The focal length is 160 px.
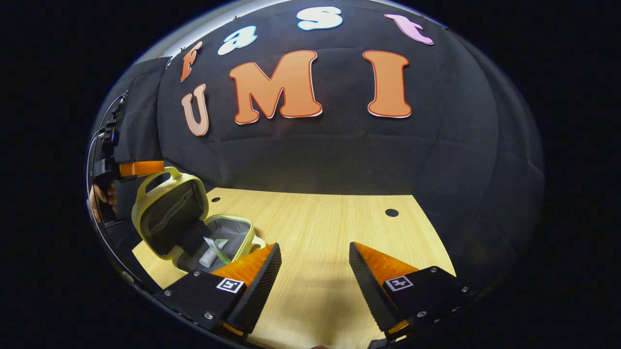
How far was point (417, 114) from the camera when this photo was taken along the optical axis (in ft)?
1.27

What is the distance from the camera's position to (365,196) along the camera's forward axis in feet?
2.17

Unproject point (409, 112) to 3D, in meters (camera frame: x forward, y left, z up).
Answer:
(0.390, -0.332, 0.290)

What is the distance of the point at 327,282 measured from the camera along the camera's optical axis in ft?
1.05

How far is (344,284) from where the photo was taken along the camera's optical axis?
1.017 ft

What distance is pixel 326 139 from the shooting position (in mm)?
527

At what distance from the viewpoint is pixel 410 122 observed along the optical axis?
0.41 metres

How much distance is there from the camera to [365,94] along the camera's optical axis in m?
0.40

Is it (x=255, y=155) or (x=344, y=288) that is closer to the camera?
(x=344, y=288)

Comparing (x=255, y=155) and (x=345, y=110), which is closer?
(x=345, y=110)

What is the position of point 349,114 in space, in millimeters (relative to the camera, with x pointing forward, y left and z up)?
(449, -131, 276)

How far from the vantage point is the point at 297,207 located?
25.08 inches

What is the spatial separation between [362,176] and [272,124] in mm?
406

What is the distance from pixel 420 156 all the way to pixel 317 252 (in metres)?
0.53

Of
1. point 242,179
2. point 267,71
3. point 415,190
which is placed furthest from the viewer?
point 242,179

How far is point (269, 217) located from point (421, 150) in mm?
638

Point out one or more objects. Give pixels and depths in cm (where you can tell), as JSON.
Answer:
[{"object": "pale yellow suitcase", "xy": [168, 213]}, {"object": "white tube", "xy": [209, 256], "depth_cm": 33.6}]

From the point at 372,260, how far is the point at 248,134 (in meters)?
0.62
